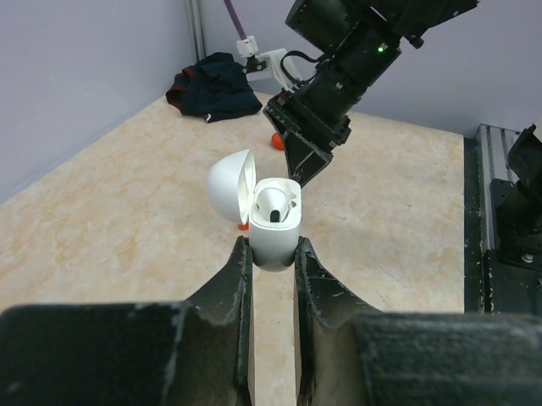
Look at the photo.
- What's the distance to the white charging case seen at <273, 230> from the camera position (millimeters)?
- It's 120 mm away.
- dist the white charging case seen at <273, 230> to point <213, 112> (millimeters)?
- ~662 mm
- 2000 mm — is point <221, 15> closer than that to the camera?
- yes
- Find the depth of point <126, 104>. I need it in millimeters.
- About 733 mm from the camera.
